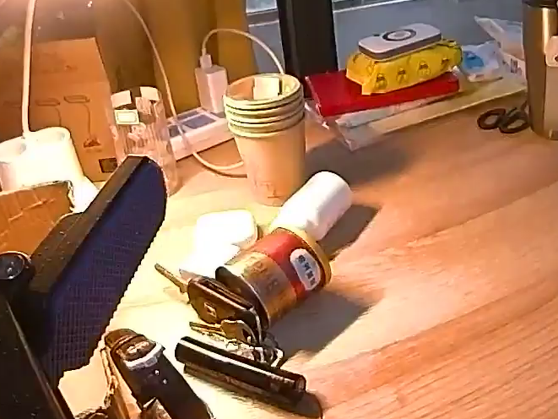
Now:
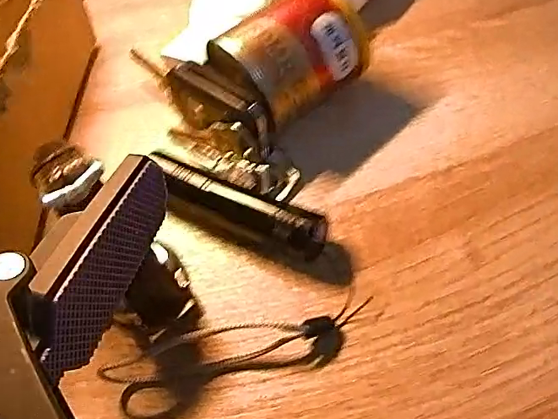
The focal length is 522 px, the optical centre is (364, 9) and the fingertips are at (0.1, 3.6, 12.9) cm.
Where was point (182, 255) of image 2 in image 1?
[208, 403]
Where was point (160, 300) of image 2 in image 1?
out of view
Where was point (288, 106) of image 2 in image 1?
[275, 308]
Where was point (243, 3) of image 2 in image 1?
[236, 231]
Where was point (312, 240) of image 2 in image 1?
[295, 391]
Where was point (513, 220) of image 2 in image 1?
[428, 376]
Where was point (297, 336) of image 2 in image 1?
out of view
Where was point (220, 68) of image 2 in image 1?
[226, 283]
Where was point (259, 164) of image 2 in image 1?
[256, 346]
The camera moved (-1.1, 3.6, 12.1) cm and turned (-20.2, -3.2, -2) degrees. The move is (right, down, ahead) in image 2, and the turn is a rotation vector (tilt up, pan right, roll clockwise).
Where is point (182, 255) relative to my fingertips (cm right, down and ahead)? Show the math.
In image 1: (208, 403)
Lens distortion: too large to triangulate
Depth by eye ~ 18.5 cm
Right of the camera ~ -7.4 cm
Down from the camera ~ 10.0 cm
From the fingertips = (right, down, depth) - fingertips = (-7.4, 10.0, 18.5) - (0.1, 3.6, 12.9) = (-7.5, 6.4, 5.6) cm
If I closed now, would that point be between the fingertips? no
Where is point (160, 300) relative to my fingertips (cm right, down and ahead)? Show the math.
In image 1: out of view, so can't triangulate
Depth by eye ~ 15.1 cm
Right of the camera ~ -7.1 cm
Down from the camera ~ 10.1 cm
From the fingertips = (right, down, depth) - fingertips = (-7.1, 10.1, 15.1) - (0.1, 3.6, 12.9) = (-7.2, 6.5, 2.2) cm
If I closed now, would that point be between the fingertips? no
